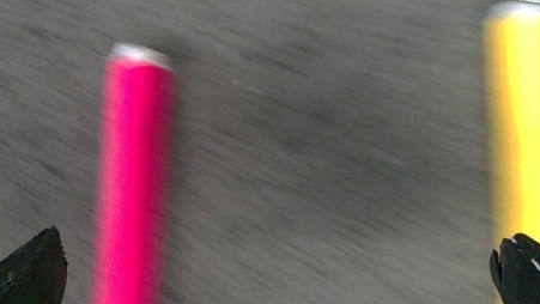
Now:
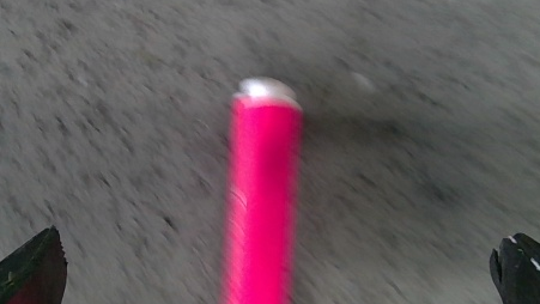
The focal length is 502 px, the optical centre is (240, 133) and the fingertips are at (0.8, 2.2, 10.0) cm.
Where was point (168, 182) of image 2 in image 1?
[58, 140]
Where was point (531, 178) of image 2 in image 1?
[370, 131]
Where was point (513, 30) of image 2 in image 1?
[353, 8]
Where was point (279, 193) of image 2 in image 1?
[147, 144]
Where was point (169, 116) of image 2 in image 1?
[59, 83]
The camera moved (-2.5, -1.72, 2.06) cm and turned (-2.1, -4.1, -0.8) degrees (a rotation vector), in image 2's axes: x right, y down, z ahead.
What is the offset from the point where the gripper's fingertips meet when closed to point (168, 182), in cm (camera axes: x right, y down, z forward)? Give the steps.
Same point in image 1: (58, 140)
Lens distortion: small
Without the rotation = (58, 140) rotated by (2.1, 4.1, 0.8) degrees = (98, 119)
Parallax in x = 98 - 168 = -70 px
Pixels from centre = 98 - 240 = -142 px
Depth = (focal length × move right - pixels from centre × move ahead) / parallax = (502 × (-2.5) - (-142) × 2.06) / (-70) = (-1255 - (-292.52)) / (-70) = -962.48 / (-70) = 13.7 cm
Right of the camera = (x - centre x) × depth / focal length = (168 - 240) × 13.7 / 502 = -2.0 cm
Down from the camera = (y - centre y) × depth / focal length = (182 - 133) × 13.7 / 502 = 1.3 cm
From the fingertips = (right, down, depth) - fingertips = (-2.0, 1.3, 13.7) - (0.8, 2.2, 10.0) = (-2.8, -0.9, 3.7) cm
Would closing now pinch that exact spot? no
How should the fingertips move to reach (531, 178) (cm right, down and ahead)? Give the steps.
Same point in image 1: (370, 131)
Lens distortion: small
Without the rotation = (370, 131) rotated by (2.1, 4.1, 0.8) degrees = (409, 114)
Parallax in x = 409 - 531 = -122 px
Pixels from centre = 409 - 240 = 169 px
Depth = (focal length × move right - pixels from centre × move ahead) / parallax = (502 × (-2.5) - 169 × 2.06) / (-122) = (-1255 - 348.14) / (-122) = -1603.14 / (-122) = 13.1 cm
Right of the camera = (x - centre x) × depth / focal length = (531 - 240) × 13.1 / 502 = 7.6 cm
Down from the camera = (y - centre y) × depth / focal length = (178 - 133) × 13.1 / 502 = 1.2 cm
From the fingertips = (right, down, depth) - fingertips = (7.6, 1.2, 13.1) - (0.8, 2.2, 10.0) = (6.8, -1.0, 3.1) cm
Would closing now pinch that exact spot? no
